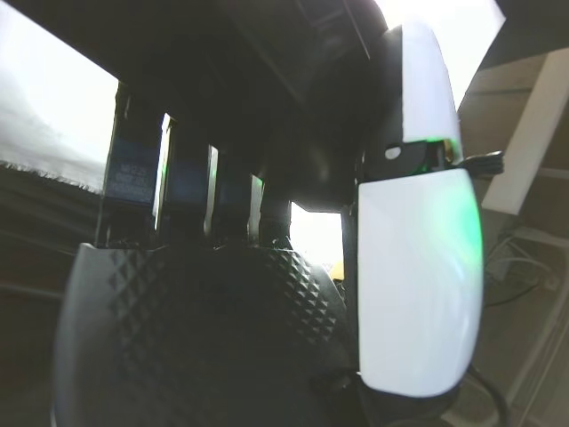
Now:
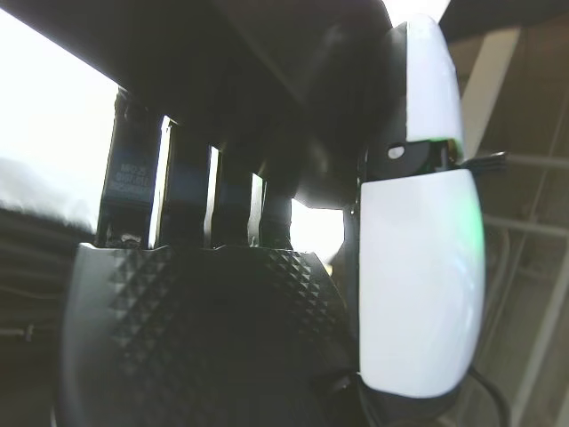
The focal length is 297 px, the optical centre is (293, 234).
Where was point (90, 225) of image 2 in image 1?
hidden
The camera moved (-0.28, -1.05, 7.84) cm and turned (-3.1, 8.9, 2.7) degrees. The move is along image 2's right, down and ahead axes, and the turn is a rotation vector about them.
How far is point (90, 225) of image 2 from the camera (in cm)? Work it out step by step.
Same point in image 1: hidden, so can't triangulate
Depth ≈ 34.9 cm
